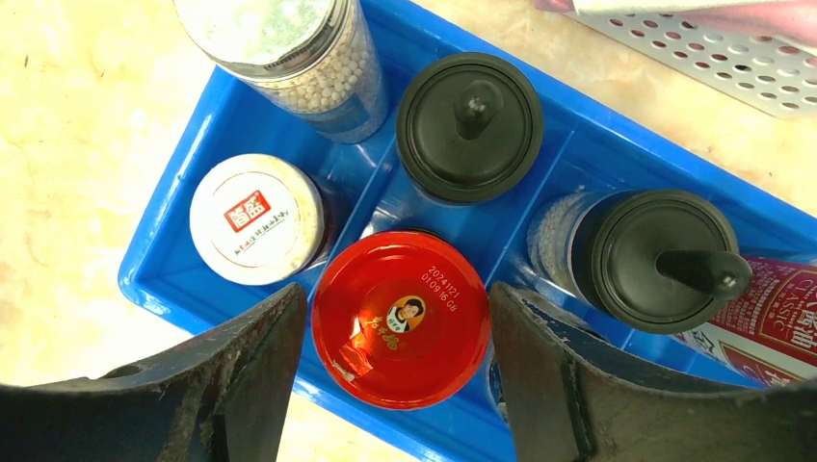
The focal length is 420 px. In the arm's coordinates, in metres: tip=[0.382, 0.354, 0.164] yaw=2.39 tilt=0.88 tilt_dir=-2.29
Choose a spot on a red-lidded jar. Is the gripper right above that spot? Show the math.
Red-lidded jar: at (401, 318)
Going straight down, the gripper lands at: (397, 291)
Offset right in the picture ≈ 0.001 m
Offset up in the picture ≈ -0.010 m
Picture right, in the arm's axes = (cos(yaw), sin(yaw)) = (cos(2.39), sin(2.39)) = (-0.731, 0.683)
Picture up, in the arm's axes = (-sin(yaw), cos(yaw)) = (-0.683, -0.731)
Move = offset right * picture right + offset up * picture up = 0.001 * (-0.731, 0.683) + (-0.010) * (-0.683, -0.731) = (0.006, 0.008) m
Target = tip + move = (0.382, 0.354) + (0.006, 0.008) = (0.388, 0.362) m
Distance to move = sqrt(0.006^2 + 0.008^2) = 0.010 m
Lined up (within 0.02 m)? 0.010 < 0.02, so yes
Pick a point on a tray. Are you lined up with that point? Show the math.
Tray: at (602, 153)
Going straight down, the gripper lands at: (397, 291)
Offset right in the picture ≈ 0.109 m
Offset up in the picture ≈ 0.066 m
Picture right, in the arm's axes = (cos(yaw), sin(yaw)) = (cos(2.39), sin(2.39)) = (-0.731, 0.683)
Picture up, in the arm's axes = (-sin(yaw), cos(yaw)) = (-0.683, -0.731)
Move = offset right * picture right + offset up * picture up = 0.109 * (-0.731, 0.683) + 0.066 * (-0.683, -0.731) = (-0.125, 0.026) m
Target = tip + move = (0.382, 0.354) + (-0.125, 0.026) = (0.257, 0.380) m
Distance to move = sqrt((-0.125)^2 + 0.026^2) = 0.128 m
Lined up (within 0.02 m)? 0.128 >= 0.02, so no
